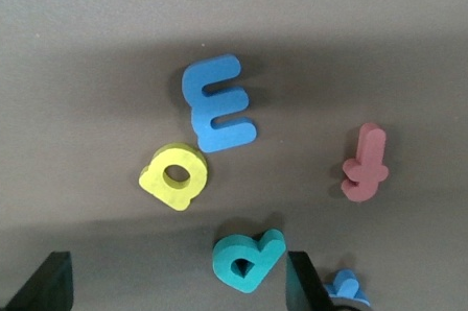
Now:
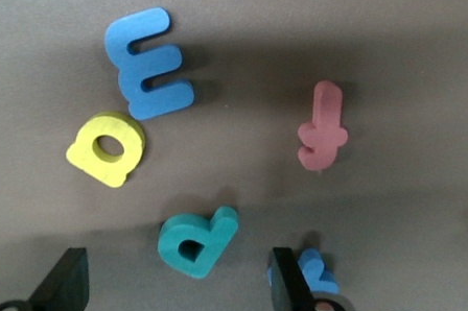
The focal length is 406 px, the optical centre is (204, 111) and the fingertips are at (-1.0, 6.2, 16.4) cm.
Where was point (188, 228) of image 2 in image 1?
[241, 248]
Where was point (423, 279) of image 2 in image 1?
[445, 300]
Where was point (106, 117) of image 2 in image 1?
[176, 149]
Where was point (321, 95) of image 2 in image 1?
[366, 135]
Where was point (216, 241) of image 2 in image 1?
[265, 260]
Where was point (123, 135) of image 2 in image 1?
[191, 165]
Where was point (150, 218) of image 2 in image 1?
[206, 236]
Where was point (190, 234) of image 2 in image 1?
[243, 253]
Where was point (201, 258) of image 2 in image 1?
[250, 275]
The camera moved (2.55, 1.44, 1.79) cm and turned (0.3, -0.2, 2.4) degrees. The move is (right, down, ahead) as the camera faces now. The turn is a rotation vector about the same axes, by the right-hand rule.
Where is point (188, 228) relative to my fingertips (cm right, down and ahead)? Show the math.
In image 1: (241, 248)
Lens distortion: small
With the camera's turn undone = (241, 248) rotated by (-0.3, 0.2, -2.4) degrees = (248, 249)
Parallax in x = 248 − 188 = 60 px
Pixels from centre = 248 − 204 = 44 px
Depth = (focal length × move right − pixels from centre × move ahead) ÷ parallax = (406 × 2.55 − 44 × 1.79) ÷ 60 = (1035.3 − 78.76) ÷ 60 = 956.54 ÷ 60 = 15.9 cm
Right of the camera = (x − centre x) × depth ÷ focal length = (188 − 204) × 15.9 ÷ 406 = -0.6 cm
Down from the camera = (y − centre y) × depth ÷ focal length = (228 − 111) × 15.9 ÷ 406 = 4.6 cm
From the fingertips = (right, down, depth) − fingertips = (-0.6, 4.6, 15.9) − (-1.0, 6.2, 16.4) = (0.4, -1.6, -0.5) cm
Is that point where the fingertips would close? maybe
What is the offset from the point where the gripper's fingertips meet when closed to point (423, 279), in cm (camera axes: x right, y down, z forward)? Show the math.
In image 1: (445, 300)
Lens distortion: small
With the camera's turn undone = (445, 300) rotated by (-0.3, 0.2, -2.4) degrees = (455, 293)
Parallax in x = 455 − 423 = 32 px
Pixels from centre = 455 − 204 = 251 px
Depth = (focal length × move right − pixels from centre × move ahead) ÷ parallax = (406 × 2.55 − 251 × 1.79) ÷ 32 = (1035.3 − 449.29) ÷ 32 = 586.01 ÷ 32 = 18.3 cm
Right of the camera ≈ 10.0 cm
Down from the camera ≈ 7.7 cm
From the fingertips = (right, down, depth) − fingertips = (10.0, 7.7, 18.3) − (-1.0, 6.2, 16.4) = (11.0, 1.5, 1.9) cm
Is that point where the fingertips would close? no
